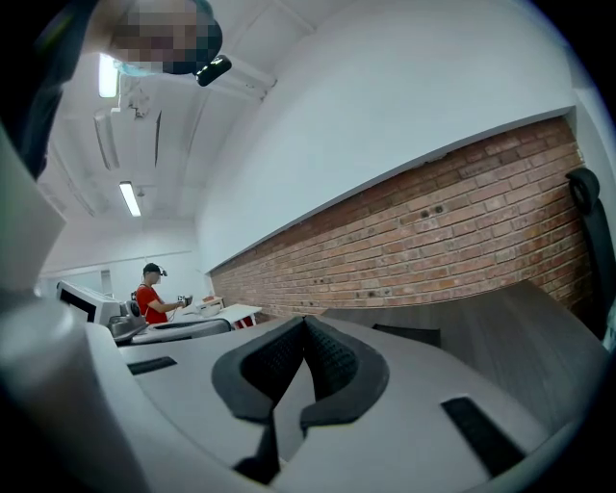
distance from camera to the point at [172, 274] in feet? Answer in JSON.
=> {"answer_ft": 9.1}
Which is closer: the point at [177, 223], the point at [203, 169]? Answer in JSON.
=> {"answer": "point at [203, 169]"}
Between the point at [177, 223] and the point at [203, 169], how far is it in feet? Answer in JSON.
=> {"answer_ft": 6.6}
